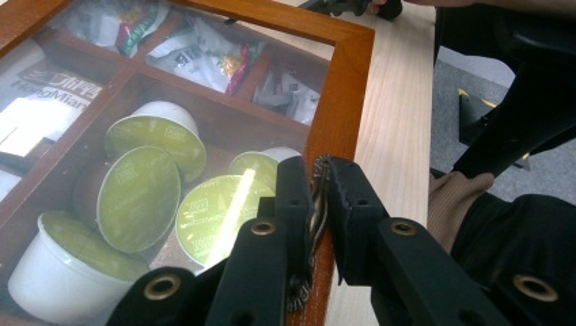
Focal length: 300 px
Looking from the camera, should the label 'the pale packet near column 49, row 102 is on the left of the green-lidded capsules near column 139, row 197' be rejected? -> no
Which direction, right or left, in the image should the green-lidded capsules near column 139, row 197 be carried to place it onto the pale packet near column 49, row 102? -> left
